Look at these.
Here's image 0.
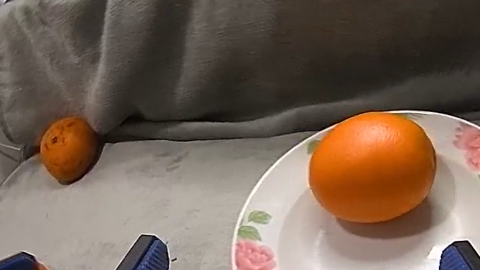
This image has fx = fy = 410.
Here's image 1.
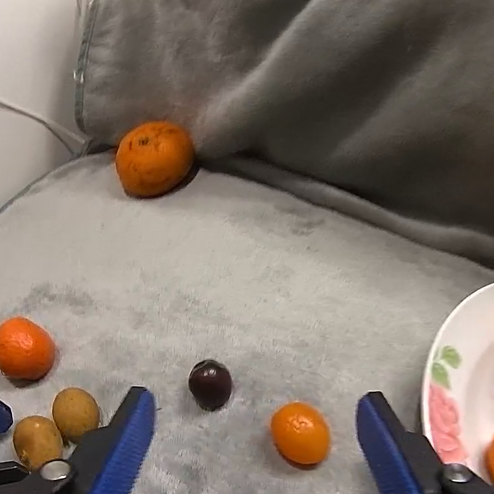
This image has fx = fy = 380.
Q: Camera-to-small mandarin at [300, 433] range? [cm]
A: 15.2 centimetres
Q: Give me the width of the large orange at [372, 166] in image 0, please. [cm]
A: 7.5 centimetres
